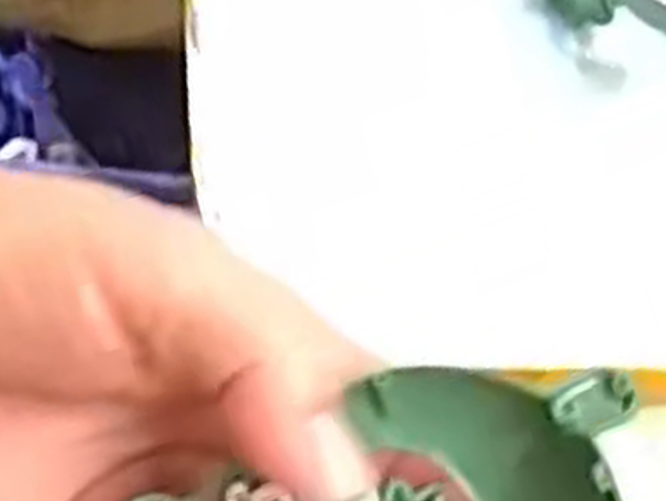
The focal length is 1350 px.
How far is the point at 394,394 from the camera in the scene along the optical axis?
9.64 inches

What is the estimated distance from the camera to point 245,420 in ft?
0.699

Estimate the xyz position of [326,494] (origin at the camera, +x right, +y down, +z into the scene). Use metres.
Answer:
(-0.001, 0.039, 0.211)

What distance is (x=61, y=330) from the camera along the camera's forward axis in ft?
0.734

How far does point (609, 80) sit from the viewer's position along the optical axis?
339 millimetres

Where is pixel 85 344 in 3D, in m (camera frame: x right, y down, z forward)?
(-0.042, 0.016, 0.226)

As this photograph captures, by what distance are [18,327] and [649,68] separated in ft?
0.602

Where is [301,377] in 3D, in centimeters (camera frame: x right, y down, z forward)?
(-0.5, 2.0, 21.6)

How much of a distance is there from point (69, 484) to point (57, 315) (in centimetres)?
4.6

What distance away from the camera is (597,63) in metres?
0.338

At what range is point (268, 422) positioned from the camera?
213 mm

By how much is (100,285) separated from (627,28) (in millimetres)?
172

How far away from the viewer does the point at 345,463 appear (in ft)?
0.703

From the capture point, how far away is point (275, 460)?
213 mm

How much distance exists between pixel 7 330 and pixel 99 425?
0.125 ft

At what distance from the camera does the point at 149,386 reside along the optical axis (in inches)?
9.13
